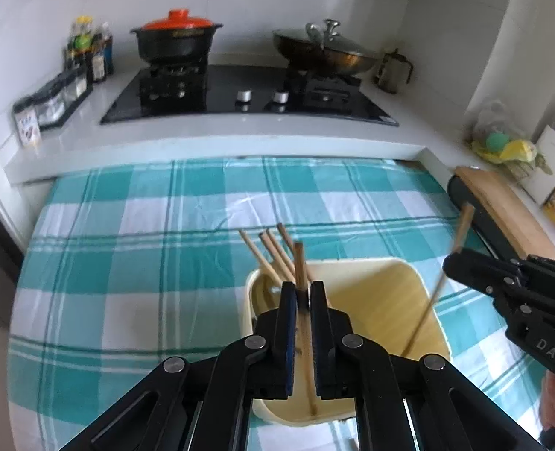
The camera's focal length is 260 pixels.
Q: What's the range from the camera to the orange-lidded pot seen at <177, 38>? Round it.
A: It's 0.47 metres away.
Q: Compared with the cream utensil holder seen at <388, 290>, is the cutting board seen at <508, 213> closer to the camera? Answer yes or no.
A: no
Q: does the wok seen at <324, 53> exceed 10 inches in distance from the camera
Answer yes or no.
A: yes
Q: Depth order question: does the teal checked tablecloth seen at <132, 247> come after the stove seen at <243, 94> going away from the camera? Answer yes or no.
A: no
